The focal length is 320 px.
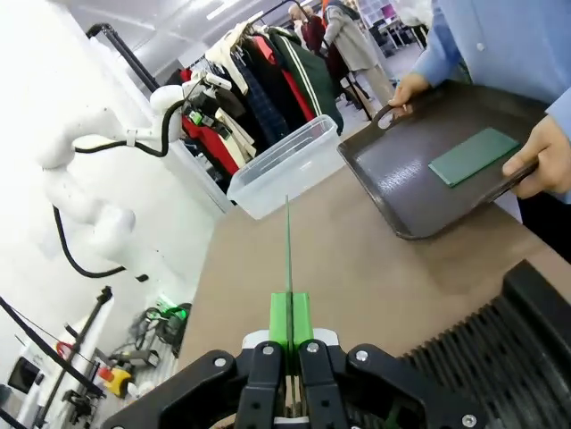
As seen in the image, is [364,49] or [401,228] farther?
[364,49]

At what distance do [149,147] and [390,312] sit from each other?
0.858 metres

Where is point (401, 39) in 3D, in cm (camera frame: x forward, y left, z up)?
(548.8, -232.3, 364.9)

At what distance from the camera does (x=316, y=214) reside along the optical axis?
0.686m

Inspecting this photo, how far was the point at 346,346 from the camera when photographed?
364mm

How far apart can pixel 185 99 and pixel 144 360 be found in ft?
2.501

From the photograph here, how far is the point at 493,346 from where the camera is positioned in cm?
23.6

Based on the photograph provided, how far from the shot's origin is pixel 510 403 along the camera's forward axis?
17.8cm

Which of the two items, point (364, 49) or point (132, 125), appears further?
point (364, 49)

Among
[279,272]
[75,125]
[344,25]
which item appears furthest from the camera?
[344,25]

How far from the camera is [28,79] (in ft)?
4.997

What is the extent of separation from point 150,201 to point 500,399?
81.96 inches

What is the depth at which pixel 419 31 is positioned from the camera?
203.3 cm

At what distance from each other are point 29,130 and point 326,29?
8.862ft

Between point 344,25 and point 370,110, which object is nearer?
point 344,25

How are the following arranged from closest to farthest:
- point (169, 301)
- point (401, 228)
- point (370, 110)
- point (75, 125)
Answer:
1. point (401, 228)
2. point (75, 125)
3. point (169, 301)
4. point (370, 110)

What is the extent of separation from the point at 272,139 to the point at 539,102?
5.546ft

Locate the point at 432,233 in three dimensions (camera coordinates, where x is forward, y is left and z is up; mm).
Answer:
(317, -154, -13)

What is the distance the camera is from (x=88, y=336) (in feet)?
3.526

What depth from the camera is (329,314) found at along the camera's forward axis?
0.427m

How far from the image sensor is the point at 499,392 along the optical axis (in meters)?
0.194

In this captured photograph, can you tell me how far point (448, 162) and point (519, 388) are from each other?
32.6 cm

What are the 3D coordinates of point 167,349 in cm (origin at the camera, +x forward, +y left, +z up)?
(86.3, 35.3, -38.0)
